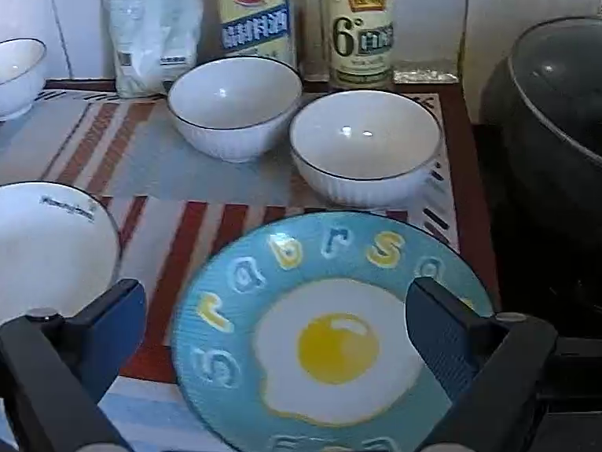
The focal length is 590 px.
Q1. Which side edge, right or left, could the white plate at (x=14, y=250) reach with the shorter sideways trip?
A1. left

Q2. Pushing it away from the image centre, which direction does the white plate at (x=14, y=250) go: right or left?
A2. left

